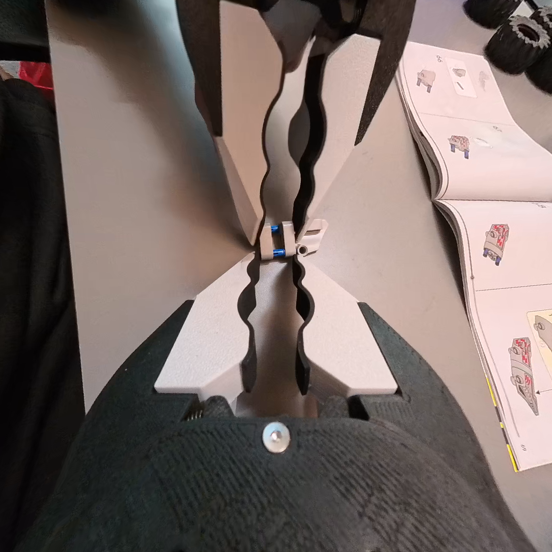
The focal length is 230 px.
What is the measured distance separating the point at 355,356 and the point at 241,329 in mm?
38

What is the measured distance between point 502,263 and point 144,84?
0.307 meters

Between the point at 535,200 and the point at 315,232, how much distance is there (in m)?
0.221

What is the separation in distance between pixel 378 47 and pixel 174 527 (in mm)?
166

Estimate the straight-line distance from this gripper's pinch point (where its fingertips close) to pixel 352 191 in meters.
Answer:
0.087

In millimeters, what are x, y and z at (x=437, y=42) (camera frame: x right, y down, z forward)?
(184, -265, 263)

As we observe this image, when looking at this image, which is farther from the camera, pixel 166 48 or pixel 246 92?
pixel 166 48

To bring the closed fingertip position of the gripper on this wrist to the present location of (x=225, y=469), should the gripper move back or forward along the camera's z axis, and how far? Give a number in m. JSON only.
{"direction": "back", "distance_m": 0.108}

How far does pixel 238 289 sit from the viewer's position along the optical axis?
0.100 m

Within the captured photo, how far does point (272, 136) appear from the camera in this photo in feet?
0.611

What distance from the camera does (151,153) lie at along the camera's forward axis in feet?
0.536

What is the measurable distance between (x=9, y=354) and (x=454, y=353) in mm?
271

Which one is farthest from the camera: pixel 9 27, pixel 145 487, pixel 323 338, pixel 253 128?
pixel 9 27

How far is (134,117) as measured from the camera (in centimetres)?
16.9

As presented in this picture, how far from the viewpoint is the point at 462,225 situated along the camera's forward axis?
0.176 m

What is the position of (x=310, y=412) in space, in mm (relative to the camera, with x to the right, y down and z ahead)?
(20, 79, 135)

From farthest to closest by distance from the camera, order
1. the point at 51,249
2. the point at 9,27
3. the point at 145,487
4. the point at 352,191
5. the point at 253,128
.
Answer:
the point at 9,27
the point at 352,191
the point at 51,249
the point at 253,128
the point at 145,487

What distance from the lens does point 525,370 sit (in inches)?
6.49

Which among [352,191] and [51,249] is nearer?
[51,249]

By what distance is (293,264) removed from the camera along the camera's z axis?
125mm

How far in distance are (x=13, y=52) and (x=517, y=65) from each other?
521 millimetres

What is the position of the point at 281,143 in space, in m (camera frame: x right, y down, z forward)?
(0.004, -0.106, 0.186)

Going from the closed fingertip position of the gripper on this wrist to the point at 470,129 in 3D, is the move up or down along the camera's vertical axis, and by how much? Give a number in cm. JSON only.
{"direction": "up", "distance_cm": 12.6}

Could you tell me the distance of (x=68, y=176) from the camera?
14.9cm

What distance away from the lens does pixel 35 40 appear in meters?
0.213

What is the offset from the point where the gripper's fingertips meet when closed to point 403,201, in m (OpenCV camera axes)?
(0.105, -0.047, 0.038)

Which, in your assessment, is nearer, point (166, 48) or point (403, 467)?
point (403, 467)
